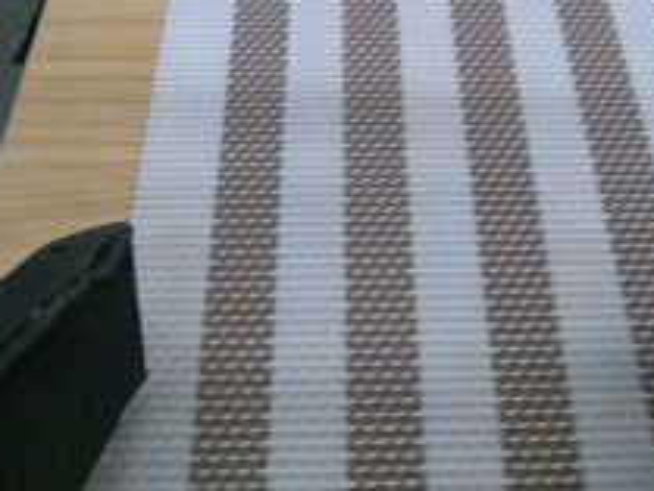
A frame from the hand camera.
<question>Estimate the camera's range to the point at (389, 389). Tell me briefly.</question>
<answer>The camera is 10.4 centimetres from the point at (389, 389).</answer>
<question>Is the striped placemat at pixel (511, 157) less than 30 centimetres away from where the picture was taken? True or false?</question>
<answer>true</answer>
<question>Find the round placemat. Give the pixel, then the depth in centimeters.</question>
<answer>No round placemat in view, so I can't say.</answer>
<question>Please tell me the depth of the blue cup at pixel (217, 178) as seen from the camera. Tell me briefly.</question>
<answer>I can't answer that: there isn't a blue cup in the photo.</answer>
